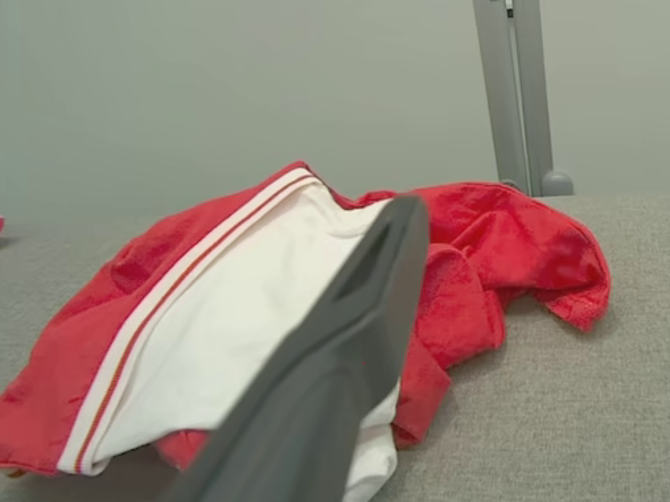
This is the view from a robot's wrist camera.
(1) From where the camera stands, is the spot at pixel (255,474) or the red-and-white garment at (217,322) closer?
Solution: spot at pixel (255,474)
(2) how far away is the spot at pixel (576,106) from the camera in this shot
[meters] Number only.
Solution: 0.657
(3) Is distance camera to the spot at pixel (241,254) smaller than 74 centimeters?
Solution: yes
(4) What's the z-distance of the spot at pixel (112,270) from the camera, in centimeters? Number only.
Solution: 34.7
